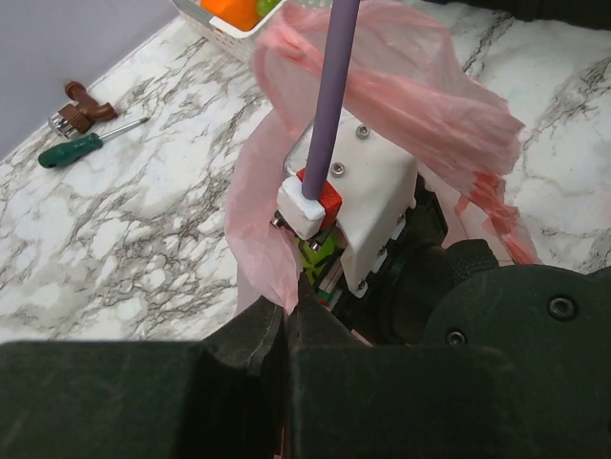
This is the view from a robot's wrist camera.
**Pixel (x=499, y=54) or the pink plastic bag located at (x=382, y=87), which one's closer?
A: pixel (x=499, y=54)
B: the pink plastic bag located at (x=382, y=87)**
B

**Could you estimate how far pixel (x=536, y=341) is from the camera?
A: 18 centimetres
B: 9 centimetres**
B

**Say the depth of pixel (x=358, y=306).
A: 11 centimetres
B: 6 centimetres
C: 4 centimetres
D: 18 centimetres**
D

